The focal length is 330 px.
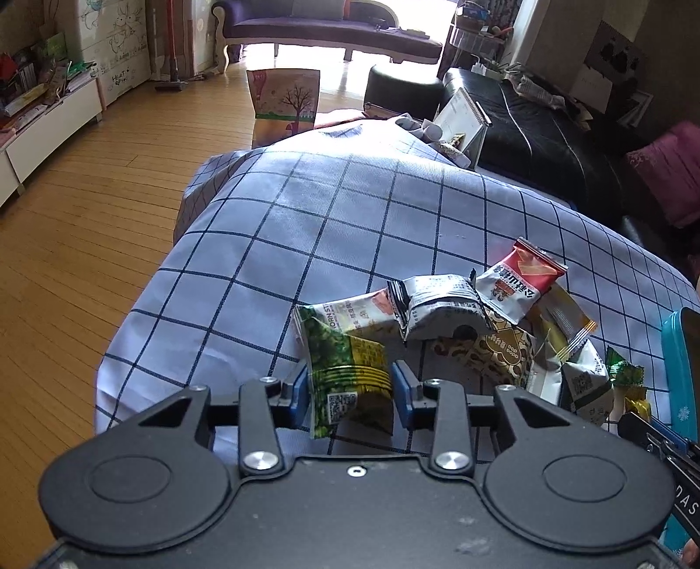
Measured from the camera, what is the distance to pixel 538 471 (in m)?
0.051

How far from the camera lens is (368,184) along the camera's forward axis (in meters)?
0.257

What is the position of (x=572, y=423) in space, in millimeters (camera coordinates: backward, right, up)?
(-65, 54, -35)

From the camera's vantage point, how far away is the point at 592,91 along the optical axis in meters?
1.348

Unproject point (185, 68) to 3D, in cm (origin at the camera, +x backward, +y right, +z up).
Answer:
(-165.9, -122.1, 153.1)

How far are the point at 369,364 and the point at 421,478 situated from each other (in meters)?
0.088

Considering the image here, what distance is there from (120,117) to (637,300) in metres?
2.316

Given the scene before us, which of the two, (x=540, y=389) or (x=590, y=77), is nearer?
(x=540, y=389)

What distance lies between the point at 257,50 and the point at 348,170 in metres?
2.794

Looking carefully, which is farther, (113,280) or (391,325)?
(113,280)

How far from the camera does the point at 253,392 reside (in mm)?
89

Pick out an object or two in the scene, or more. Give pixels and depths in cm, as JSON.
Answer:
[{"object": "brown patterned packet", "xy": [498, 352], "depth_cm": 17.9}, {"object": "grey packet", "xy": [437, 306], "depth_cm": 17.3}, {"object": "green-and-yellow packet", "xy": [348, 372], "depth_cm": 13.5}, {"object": "checked cloth", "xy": [350, 227], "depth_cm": 23.2}, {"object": "red packet", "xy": [520, 280], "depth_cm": 21.1}]

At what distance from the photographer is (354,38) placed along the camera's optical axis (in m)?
1.690

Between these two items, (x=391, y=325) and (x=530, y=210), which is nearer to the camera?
(x=391, y=325)

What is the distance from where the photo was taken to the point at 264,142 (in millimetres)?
651

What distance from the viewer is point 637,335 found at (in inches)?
8.95

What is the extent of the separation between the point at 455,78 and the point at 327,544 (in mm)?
1813

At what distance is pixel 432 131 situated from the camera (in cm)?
66.5
